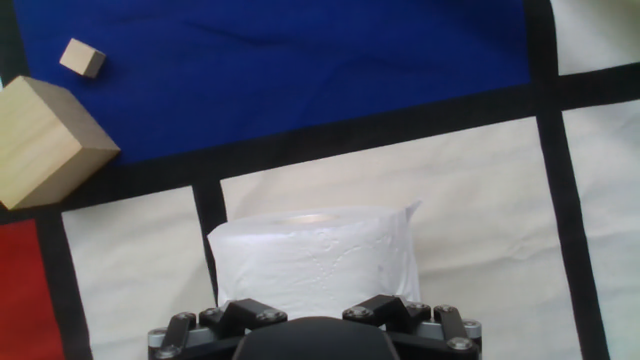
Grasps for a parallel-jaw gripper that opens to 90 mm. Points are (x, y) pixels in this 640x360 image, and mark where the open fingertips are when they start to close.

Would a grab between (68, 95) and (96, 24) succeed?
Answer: No

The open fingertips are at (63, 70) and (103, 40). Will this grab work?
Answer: No

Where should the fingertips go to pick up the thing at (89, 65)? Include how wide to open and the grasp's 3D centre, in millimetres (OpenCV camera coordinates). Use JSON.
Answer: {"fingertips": [[61, 48], [113, 74]], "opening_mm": 41, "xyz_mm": [-172, -84, 331]}

